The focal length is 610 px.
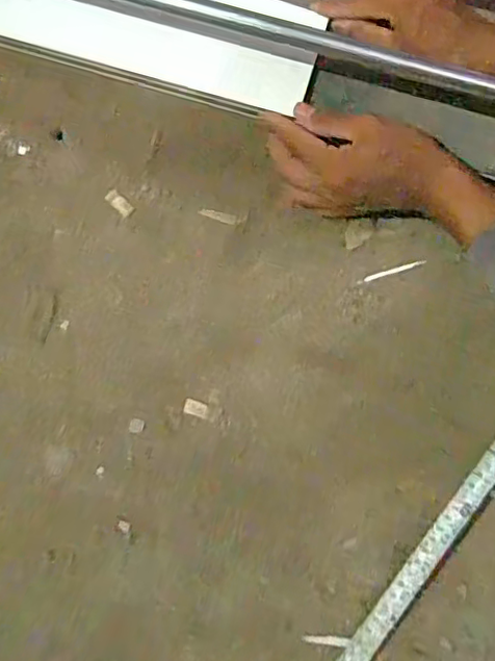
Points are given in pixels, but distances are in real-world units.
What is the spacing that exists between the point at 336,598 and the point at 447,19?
0.459 metres

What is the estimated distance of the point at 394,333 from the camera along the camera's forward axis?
53.4 cm

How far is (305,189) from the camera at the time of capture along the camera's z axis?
0.495 metres

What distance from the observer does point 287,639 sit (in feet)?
1.834

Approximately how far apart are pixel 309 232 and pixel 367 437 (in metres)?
0.173

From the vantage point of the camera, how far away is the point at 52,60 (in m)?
0.540

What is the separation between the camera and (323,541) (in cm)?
55.6

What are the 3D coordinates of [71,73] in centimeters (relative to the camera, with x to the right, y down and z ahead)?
(-16.6, -24.2, 54.3)

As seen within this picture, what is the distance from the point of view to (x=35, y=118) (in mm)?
562

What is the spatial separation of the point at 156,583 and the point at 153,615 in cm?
2.1

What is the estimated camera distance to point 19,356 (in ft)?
1.899

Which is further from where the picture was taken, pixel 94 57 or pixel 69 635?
pixel 69 635

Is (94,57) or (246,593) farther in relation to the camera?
(246,593)

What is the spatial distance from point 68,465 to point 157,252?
0.186 metres

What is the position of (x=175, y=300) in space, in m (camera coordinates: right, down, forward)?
(-0.060, -0.035, 0.553)

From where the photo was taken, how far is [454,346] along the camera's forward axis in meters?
0.524

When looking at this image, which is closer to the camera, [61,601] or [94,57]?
[94,57]

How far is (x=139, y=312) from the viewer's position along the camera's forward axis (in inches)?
21.91

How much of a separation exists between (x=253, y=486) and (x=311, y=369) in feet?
0.340

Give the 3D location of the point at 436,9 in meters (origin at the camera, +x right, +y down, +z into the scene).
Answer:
(0.148, -0.249, 0.418)

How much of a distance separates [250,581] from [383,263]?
0.884 ft
